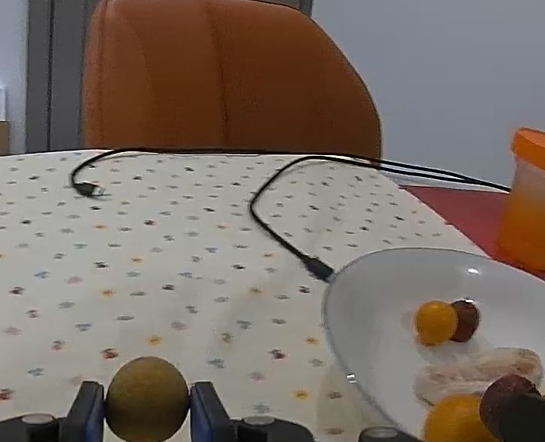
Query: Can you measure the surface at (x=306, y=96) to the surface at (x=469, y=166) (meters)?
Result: 0.543
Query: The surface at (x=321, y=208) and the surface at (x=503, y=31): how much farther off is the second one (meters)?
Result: 0.558
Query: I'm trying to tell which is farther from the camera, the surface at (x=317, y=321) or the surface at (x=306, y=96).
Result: surface at (x=306, y=96)
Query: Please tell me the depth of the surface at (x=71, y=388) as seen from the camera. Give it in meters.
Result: 0.233
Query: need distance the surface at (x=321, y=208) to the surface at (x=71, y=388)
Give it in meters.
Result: 0.285
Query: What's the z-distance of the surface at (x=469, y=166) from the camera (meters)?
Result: 1.166
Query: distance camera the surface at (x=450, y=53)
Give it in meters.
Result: 1.189
